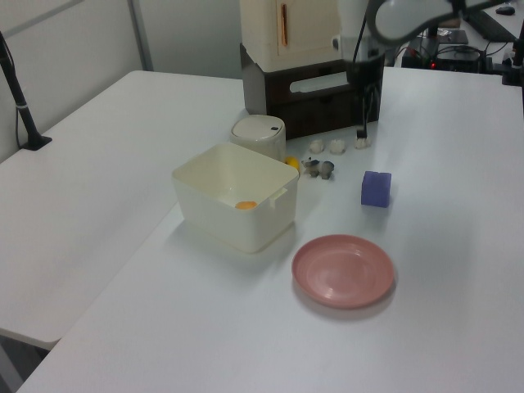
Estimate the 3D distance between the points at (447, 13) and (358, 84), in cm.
24.6
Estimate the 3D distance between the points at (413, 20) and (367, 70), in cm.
18.4
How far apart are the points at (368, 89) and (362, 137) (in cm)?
10.1
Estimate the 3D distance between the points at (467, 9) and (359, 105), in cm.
27.5
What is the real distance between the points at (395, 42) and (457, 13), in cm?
10.6
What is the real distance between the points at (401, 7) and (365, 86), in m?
0.218
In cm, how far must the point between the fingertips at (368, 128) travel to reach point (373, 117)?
4.4
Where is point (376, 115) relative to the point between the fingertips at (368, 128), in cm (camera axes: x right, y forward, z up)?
2.1, 2.2, 3.5
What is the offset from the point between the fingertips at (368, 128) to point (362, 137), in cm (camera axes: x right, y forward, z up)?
-2.4, -4.5, -2.4
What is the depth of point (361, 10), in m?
0.937
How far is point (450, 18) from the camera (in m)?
0.824
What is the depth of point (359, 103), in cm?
101.8
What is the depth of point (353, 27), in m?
0.963
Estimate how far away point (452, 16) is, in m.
0.821
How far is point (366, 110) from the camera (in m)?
1.052
